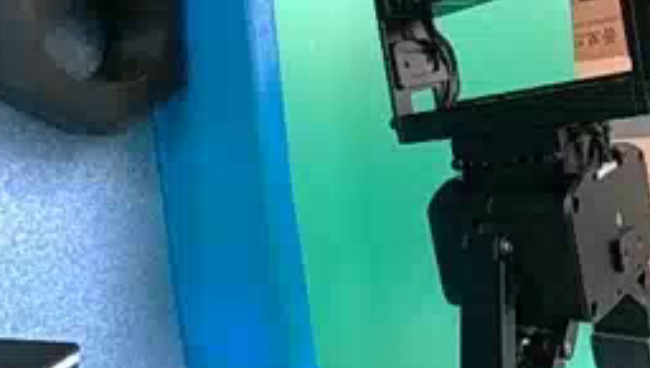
When the nut at (11,29) and the surface at (333,285) are compared by distance to the camera, the closer is the nut at (11,29).
The picture puts the surface at (430,282) at a depth of 55.9cm.
Measured from the camera, the surface at (6,222) is 27.3cm away.
Of the surface at (92,67) and the surface at (648,34), the more distant from the viewpoint is the surface at (92,67).
The picture puts the surface at (85,26) at a depth of 30.1cm.
